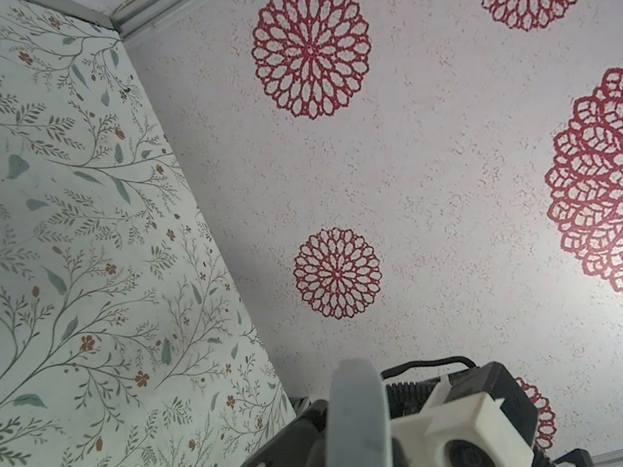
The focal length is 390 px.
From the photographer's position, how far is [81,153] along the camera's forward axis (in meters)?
0.517

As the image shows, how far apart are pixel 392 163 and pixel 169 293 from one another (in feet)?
1.311

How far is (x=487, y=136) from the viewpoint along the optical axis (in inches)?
24.64

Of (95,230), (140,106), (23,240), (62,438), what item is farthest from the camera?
(140,106)

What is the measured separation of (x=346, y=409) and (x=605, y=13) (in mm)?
732

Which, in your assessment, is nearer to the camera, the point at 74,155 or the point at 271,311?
the point at 74,155

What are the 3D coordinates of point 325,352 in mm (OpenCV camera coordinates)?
(32, 224, 789)

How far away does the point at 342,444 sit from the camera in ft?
0.231

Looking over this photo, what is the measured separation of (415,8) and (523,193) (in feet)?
1.108

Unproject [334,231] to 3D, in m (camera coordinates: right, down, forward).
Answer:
(0.046, -0.004, 0.730)

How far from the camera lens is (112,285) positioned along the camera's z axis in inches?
19.06

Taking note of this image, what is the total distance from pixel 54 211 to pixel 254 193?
1.134ft

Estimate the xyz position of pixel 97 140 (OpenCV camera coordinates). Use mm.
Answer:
(-270, -113, 550)

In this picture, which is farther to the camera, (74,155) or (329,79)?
(329,79)

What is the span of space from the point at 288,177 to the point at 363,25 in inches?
10.82

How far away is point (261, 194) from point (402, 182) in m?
0.262

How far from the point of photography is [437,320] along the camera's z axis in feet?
2.347

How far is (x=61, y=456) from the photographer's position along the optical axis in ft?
1.220

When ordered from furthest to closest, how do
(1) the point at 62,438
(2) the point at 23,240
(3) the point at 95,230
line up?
(3) the point at 95,230, (2) the point at 23,240, (1) the point at 62,438

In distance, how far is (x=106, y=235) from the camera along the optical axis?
50.3 cm

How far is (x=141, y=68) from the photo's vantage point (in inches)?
29.81

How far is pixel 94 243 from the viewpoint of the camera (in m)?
0.484

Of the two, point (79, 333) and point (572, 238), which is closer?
point (79, 333)
